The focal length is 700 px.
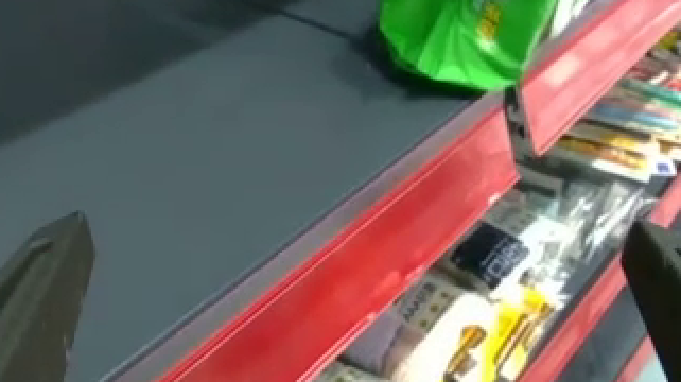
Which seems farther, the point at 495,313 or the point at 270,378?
the point at 495,313

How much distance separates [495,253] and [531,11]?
0.454 metres

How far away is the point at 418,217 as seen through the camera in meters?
0.299

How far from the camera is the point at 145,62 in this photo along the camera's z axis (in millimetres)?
367

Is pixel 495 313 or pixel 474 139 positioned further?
pixel 495 313

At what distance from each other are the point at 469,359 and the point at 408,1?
459mm

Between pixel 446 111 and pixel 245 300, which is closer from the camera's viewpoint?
pixel 245 300

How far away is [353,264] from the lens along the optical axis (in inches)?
10.60

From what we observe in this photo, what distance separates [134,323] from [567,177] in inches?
29.74

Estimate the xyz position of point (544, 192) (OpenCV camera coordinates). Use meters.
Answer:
(0.249, 0.004, 0.872)

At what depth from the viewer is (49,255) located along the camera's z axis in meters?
0.111

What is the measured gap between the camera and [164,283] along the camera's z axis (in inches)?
9.22

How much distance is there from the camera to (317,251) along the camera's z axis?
0.254 meters

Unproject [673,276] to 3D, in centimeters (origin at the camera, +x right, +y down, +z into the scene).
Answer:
(5.3, 1.4, 11.2)

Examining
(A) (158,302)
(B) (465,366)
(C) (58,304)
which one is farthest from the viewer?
(B) (465,366)

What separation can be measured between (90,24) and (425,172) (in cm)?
22.3

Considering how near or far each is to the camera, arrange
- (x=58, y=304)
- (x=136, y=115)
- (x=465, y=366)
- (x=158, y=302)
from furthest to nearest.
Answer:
(x=465, y=366)
(x=136, y=115)
(x=158, y=302)
(x=58, y=304)

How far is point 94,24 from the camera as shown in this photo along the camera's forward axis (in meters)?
0.402

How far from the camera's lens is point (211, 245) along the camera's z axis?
0.821 feet

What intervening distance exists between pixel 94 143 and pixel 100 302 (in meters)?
0.101

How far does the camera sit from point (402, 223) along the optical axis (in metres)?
0.291

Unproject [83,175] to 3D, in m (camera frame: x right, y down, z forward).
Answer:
(-0.107, -0.006, 0.287)
